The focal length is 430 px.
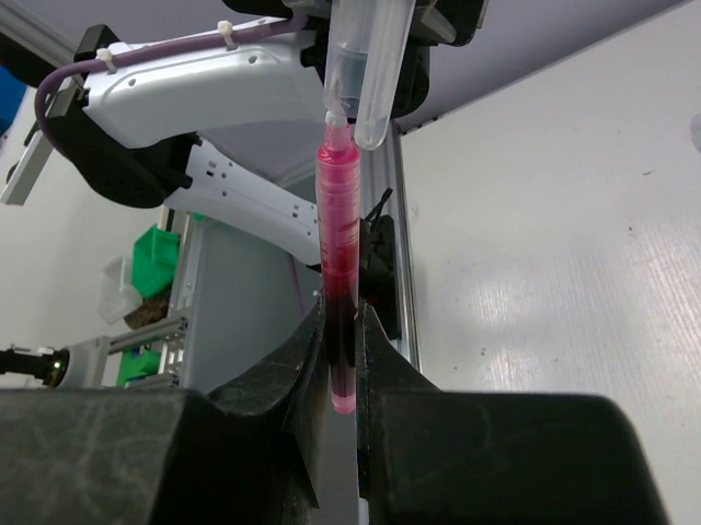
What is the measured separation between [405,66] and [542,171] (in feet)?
1.30

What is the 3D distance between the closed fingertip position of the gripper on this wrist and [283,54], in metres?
0.19

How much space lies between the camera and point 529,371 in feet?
1.60

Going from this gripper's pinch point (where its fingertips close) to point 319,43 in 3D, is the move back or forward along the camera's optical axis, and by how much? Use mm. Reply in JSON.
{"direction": "forward", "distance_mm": 106}

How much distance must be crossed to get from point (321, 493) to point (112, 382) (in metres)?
1.07

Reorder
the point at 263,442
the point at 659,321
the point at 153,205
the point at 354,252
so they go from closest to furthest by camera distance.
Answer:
the point at 263,442, the point at 354,252, the point at 153,205, the point at 659,321

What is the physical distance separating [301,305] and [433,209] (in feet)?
0.88

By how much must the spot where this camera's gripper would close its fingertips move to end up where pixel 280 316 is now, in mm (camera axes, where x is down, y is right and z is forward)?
(79, -129, 595)

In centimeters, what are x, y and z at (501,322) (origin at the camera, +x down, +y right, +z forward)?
(7.6, 17.5, 52.8)

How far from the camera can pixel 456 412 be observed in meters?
0.03

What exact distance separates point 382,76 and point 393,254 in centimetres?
56.9

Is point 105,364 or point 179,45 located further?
point 105,364

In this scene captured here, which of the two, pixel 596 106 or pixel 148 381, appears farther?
pixel 148 381

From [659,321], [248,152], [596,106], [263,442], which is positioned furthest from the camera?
[248,152]

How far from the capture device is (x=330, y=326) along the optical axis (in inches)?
4.84

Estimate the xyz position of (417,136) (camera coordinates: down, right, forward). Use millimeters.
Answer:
(-209, 100, 724)

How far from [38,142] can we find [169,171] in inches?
22.80

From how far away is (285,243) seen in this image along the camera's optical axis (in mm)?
494

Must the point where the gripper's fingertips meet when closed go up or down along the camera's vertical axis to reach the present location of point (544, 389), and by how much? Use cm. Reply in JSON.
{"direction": "down", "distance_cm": 12.5}

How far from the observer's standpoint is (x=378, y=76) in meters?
0.08

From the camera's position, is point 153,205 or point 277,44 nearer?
point 277,44

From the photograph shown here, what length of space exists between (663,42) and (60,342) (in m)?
2.19

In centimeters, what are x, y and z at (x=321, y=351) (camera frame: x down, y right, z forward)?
(2.1, -0.9, 9.9)

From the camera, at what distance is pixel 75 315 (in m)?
1.89

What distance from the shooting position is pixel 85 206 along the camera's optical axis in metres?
2.11

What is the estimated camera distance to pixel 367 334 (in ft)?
0.36

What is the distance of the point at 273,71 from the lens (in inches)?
10.58
